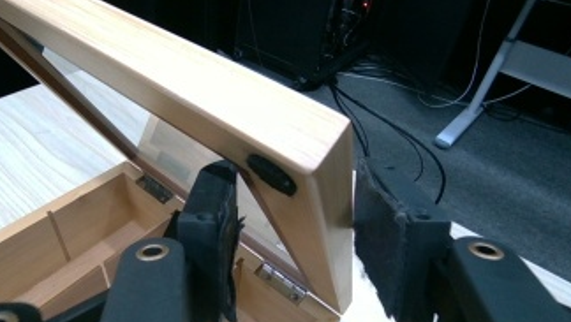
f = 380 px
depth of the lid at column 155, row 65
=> Around 84 millimetres
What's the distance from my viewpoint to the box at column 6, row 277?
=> Around 276 millimetres
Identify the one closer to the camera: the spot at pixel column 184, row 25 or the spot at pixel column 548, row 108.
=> The spot at pixel column 184, row 25
